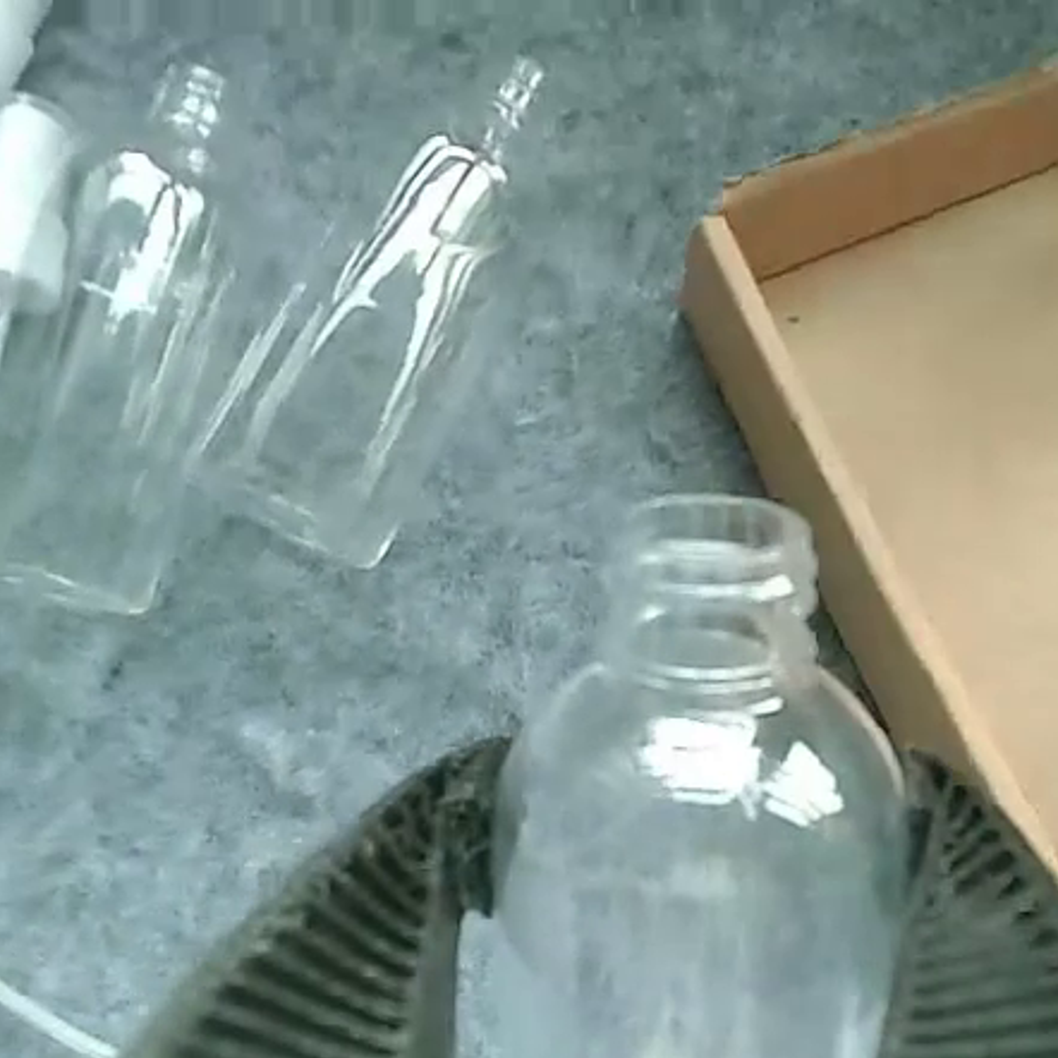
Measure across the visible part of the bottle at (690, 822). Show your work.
Real size ~ 4.4 cm
Edge pixels: (496, 822), (903, 822)
Apparent size = 903 - 496 = 407 px
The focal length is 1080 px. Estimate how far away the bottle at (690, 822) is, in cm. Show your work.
Distance from the camera = focal length * real size / apparent size = 1080 * 4.4 / 407 = 11.7 cm
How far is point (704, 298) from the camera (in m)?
0.229
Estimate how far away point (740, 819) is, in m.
0.111
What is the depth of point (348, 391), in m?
0.244
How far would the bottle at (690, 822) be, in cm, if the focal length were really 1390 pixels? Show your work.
Distance from the camera = focal length * real size / apparent size = 1390 * 4.4 / 407 = 15.0 cm
